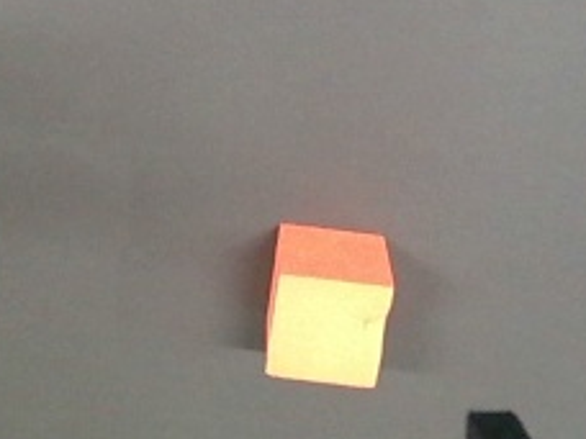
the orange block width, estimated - 0.062m
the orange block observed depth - 0.519m
